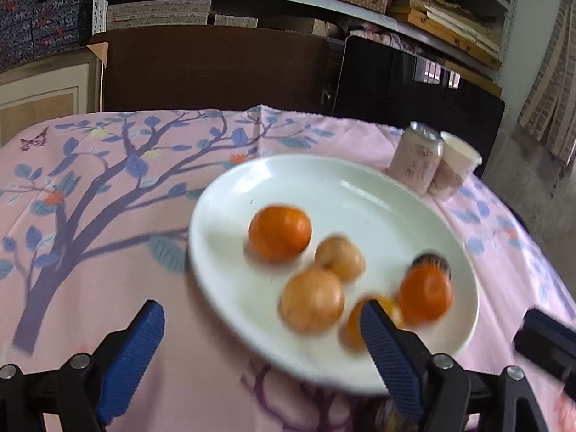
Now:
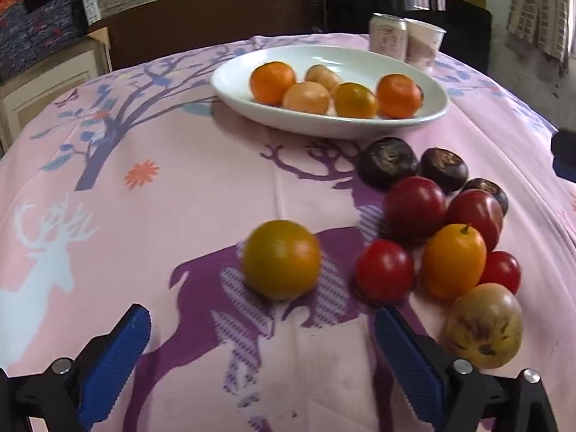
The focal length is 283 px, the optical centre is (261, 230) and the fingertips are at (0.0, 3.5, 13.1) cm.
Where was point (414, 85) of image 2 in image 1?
[446, 278]
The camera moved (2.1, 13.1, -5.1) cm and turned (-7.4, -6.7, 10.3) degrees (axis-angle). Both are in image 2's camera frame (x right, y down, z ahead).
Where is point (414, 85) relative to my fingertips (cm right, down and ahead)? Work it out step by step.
Match in image 1: (446, 278)
Lens distortion: too large to triangulate
Estimated depth ≈ 21.4 cm
Right of the camera ≈ 14.5 cm
Down from the camera ≈ -13.7 cm
Offset = (right, down, depth) - fingertips = (14.5, -13.7, 21.4) - (0.0, 3.5, 13.1) = (14.5, -17.2, 8.3) cm
Between the fingers? no
